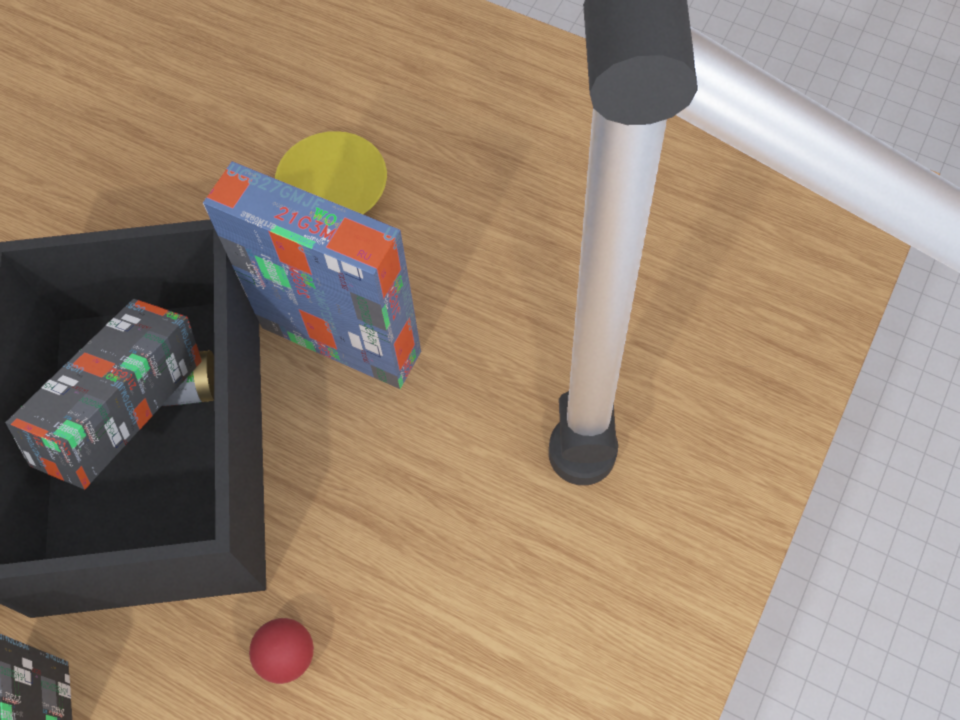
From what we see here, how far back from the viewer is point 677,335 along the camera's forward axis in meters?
1.27

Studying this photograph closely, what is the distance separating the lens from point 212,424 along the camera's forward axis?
1.23 m

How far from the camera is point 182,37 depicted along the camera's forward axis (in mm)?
1488

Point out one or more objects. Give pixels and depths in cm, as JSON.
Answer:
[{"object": "plate", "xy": [336, 169], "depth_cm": 138.2}]

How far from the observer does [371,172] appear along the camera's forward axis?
4.496 ft

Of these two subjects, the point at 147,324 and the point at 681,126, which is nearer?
the point at 147,324

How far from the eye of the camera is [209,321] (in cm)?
129.2

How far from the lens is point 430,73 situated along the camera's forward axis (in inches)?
57.14

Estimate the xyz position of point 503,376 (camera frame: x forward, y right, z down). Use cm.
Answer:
(125.5, 2.8, 2.0)

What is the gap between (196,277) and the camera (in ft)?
4.07

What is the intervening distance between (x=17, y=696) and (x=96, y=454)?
24.3 cm

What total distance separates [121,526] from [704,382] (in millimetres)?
698

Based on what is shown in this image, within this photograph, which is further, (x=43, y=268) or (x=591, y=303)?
(x=43, y=268)

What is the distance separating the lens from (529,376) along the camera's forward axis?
1.25m

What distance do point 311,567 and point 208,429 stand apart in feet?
0.69

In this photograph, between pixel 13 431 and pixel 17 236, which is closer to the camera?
pixel 13 431

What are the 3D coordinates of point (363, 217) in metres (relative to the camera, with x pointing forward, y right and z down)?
(1.023, -0.115, -0.140)

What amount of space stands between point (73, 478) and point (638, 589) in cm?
61.1
